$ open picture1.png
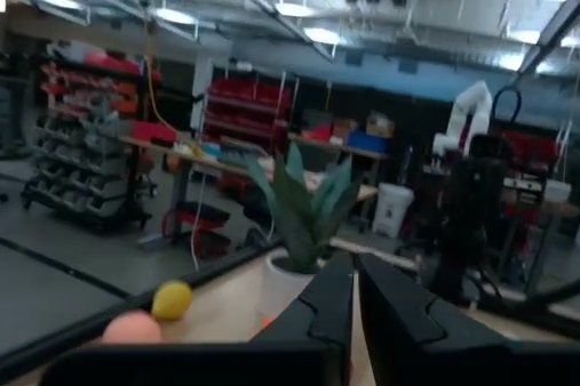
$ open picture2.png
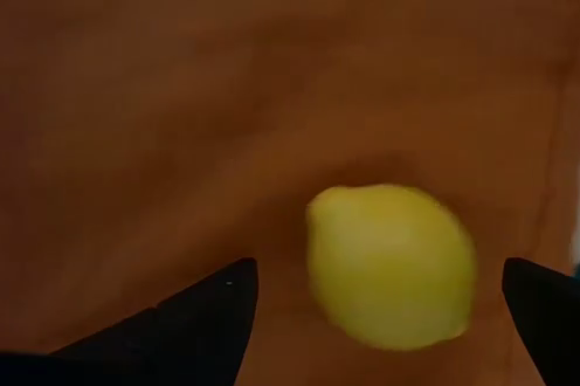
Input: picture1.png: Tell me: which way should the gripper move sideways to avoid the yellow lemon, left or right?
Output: Right
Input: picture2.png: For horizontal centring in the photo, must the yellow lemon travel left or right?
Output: Left
